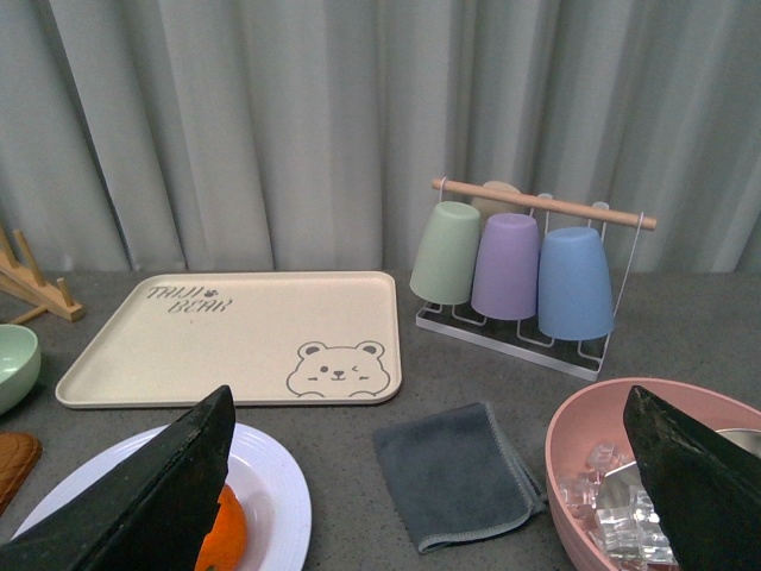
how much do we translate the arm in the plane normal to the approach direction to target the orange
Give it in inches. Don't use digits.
five inches left, ten inches down
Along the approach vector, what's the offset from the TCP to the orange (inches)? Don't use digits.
five inches
